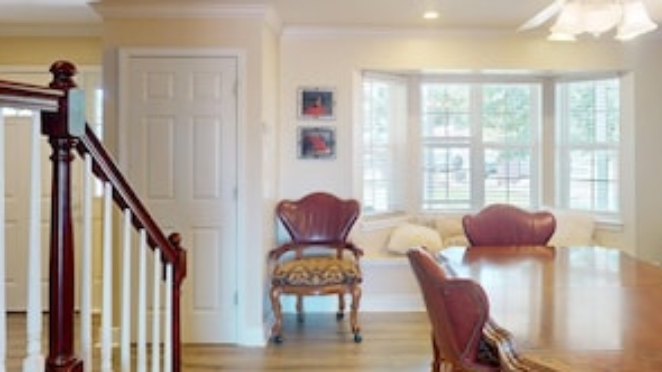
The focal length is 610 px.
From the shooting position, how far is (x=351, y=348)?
3.84 meters

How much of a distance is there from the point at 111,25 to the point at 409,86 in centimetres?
229

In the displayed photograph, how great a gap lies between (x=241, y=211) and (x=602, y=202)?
2.82m

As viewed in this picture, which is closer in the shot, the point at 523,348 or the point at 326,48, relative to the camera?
the point at 523,348

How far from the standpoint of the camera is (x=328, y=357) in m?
3.70

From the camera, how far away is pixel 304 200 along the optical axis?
439cm

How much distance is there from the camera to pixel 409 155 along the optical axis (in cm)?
494

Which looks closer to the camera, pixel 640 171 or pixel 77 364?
pixel 77 364

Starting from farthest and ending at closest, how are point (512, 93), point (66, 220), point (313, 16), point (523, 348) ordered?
point (512, 93), point (313, 16), point (523, 348), point (66, 220)

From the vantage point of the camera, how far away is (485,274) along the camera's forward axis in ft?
8.66

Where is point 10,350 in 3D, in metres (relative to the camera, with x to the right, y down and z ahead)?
(-1.86, 0.95, 3.80)

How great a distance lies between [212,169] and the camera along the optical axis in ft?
13.0

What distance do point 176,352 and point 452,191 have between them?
313 centimetres

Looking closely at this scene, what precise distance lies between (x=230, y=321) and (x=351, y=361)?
88 cm

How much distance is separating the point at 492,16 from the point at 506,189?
1.66 meters

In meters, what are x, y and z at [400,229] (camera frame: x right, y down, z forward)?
(0.55, 0.32, 4.66)

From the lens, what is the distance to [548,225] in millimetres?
3464

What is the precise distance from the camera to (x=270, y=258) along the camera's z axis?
163 inches

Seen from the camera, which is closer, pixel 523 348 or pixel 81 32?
pixel 523 348

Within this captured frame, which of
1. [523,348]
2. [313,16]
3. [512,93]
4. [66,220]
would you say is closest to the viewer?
[66,220]

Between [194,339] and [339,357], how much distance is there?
3.23 feet

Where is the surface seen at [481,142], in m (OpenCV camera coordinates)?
(1.27, -0.38, 4.96)

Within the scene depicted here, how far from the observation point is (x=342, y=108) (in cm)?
447
